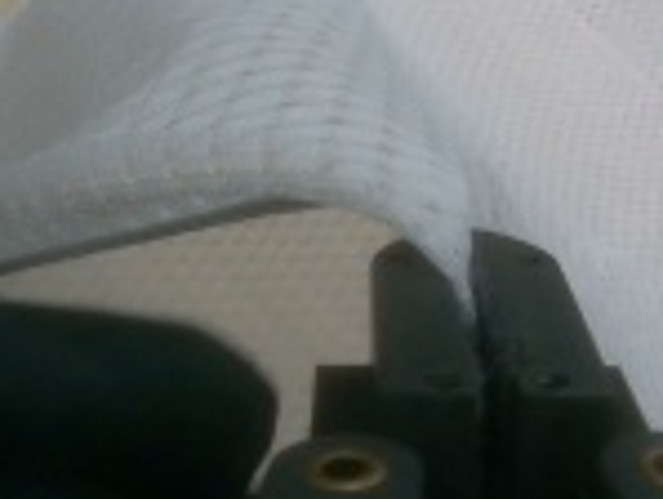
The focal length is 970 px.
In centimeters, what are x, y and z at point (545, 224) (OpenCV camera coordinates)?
(7.4, -0.9, 33.4)

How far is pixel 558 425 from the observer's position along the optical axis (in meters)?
0.078

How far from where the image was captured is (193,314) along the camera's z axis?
278 millimetres

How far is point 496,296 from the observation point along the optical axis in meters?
0.095

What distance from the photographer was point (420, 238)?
11.1 cm

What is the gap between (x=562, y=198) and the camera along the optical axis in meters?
0.344

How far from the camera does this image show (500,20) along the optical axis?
1.285 feet

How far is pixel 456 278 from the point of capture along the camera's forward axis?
4.12 inches

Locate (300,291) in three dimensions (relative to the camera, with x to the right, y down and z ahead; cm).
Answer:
(-0.9, 1.2, 28.4)

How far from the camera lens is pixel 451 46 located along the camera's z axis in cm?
37.4

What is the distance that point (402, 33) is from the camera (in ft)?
1.219
